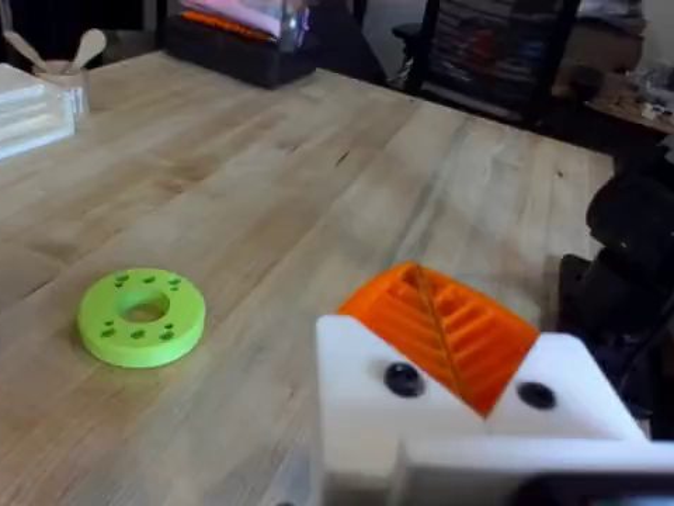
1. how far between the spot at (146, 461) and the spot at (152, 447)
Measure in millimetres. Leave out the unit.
9
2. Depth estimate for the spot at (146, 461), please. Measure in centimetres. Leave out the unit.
28.6
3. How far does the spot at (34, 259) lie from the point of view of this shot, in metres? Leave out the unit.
0.399
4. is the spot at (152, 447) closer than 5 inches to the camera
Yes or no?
No.
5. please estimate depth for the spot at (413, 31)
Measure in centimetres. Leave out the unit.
179.6
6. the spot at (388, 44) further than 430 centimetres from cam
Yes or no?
No.
